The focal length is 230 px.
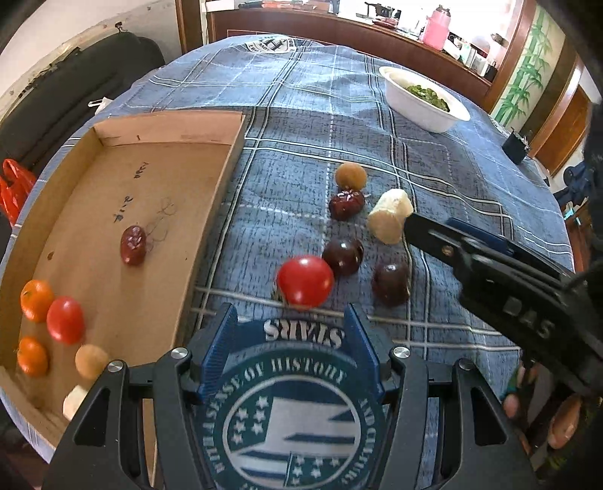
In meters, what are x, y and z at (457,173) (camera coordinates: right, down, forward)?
(0.204, -0.090, 0.219)

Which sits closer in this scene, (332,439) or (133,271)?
(332,439)

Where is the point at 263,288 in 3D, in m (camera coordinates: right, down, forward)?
(-0.017, 0.027, 0.148)

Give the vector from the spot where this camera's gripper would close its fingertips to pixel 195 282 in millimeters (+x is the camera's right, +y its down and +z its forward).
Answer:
(-59, -13, 5)

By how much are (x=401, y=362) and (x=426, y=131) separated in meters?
0.294

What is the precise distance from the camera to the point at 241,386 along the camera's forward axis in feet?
0.386

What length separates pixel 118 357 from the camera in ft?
0.362

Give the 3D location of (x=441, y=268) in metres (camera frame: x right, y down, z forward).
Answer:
(0.125, 0.018, 0.161)

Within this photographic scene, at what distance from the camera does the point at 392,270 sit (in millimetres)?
139

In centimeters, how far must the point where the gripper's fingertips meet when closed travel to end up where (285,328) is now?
1.6

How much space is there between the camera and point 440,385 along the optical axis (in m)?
0.059

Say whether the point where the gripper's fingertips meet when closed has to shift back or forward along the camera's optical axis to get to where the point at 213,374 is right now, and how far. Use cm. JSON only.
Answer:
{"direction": "back", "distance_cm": 5.5}

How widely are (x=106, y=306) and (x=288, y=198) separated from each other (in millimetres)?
165

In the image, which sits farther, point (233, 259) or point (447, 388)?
point (233, 259)

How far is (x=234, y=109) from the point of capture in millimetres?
230

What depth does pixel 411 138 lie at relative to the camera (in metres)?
0.239

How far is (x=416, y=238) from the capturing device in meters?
0.118

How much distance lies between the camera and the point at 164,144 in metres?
0.203

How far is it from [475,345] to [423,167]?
185 millimetres

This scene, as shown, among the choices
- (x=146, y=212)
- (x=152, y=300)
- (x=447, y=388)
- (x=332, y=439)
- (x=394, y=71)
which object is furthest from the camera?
(x=394, y=71)

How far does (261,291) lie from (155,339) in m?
0.078

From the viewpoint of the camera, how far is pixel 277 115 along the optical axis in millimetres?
230

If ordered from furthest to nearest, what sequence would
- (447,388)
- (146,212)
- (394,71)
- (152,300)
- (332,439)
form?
(394,71)
(146,212)
(152,300)
(332,439)
(447,388)

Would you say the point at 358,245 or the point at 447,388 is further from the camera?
the point at 358,245

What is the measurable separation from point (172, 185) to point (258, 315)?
0.431 ft

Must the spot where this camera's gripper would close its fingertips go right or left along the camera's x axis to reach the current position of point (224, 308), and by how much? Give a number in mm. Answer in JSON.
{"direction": "left", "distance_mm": 32}

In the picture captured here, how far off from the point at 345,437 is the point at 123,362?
5.08 inches
